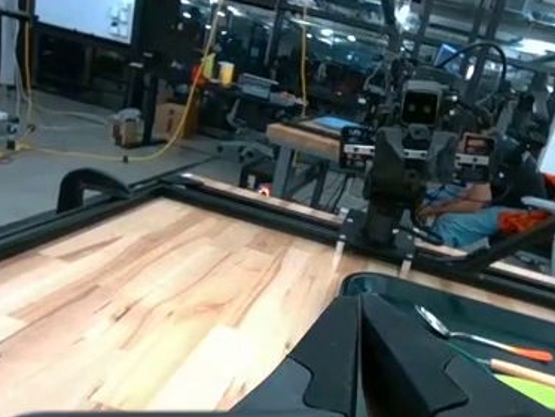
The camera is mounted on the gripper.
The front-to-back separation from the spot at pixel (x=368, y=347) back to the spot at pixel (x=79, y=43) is 497.3 cm.
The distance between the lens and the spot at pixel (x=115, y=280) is 51.9 cm.
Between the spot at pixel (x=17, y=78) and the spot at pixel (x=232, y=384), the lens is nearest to the spot at pixel (x=232, y=384).
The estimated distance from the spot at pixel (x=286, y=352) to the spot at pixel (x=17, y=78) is 452.5 cm.
